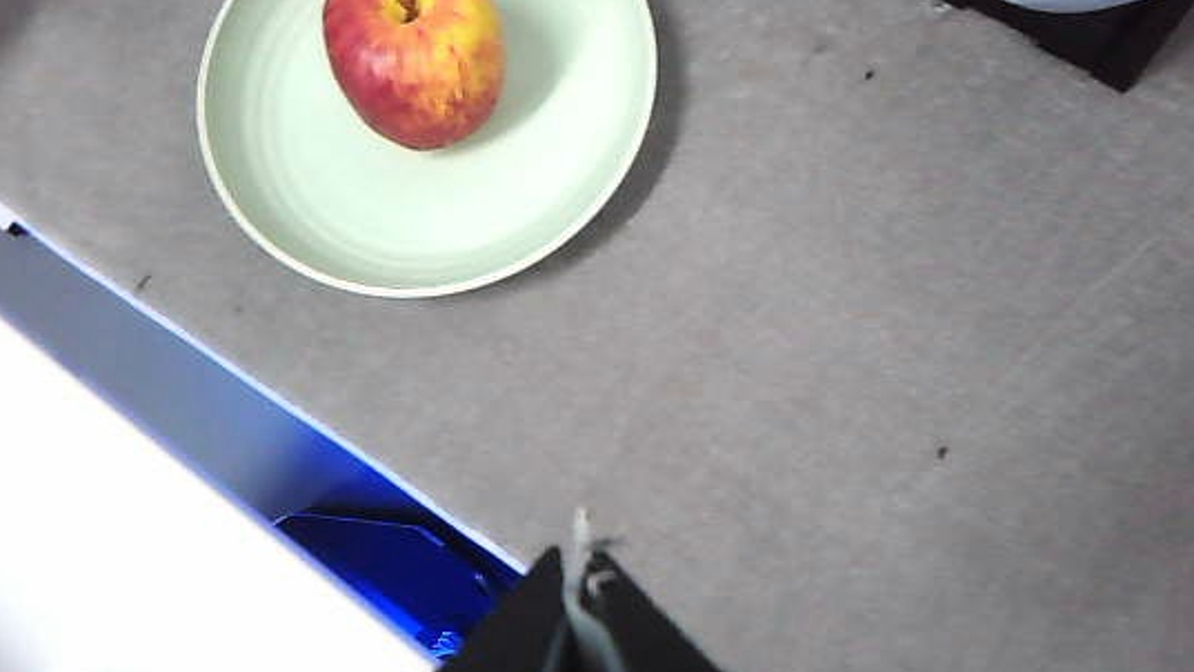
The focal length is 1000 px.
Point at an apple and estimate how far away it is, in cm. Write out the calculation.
Position in the image: (414, 43)
Opposite edges: (339, 85), (492, 9)
Span in the image = sqrt((492 - 339)^2 + (85 - 9)^2) = 171 px
Actual span ≈ 6.7 cm
Depth = focal length * actual span / span in the image = 1000 * 6.7 / 171 = 39.2 cm
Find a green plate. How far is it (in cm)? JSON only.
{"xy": [536, 139], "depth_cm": 43.7}
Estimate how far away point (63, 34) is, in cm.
48.1
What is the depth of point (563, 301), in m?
0.425
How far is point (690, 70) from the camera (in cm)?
44.4
